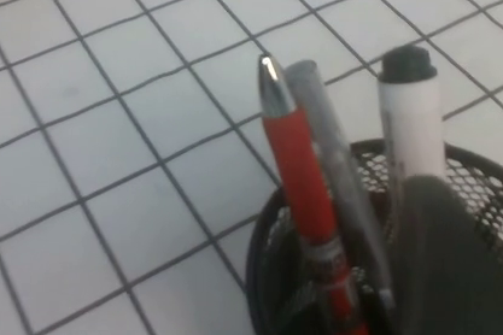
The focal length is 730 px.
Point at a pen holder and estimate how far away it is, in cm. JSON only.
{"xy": [284, 291], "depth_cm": 25.4}
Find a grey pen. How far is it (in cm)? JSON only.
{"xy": [356, 215], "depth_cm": 22.0}
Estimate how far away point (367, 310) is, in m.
0.226
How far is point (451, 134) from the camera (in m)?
0.347
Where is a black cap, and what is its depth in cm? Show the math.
Position in the image: (407, 64)
Edge pixels: (383, 66), (429, 62)
Span in pixels = sqrt((429 - 383)^2 + (66 - 62)^2) = 46 px
True span: about 1.3 cm
Depth = focal length * true span / span in pixels = 730 * 1.3 / 46 = 20.6 cm
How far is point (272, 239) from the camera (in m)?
0.256
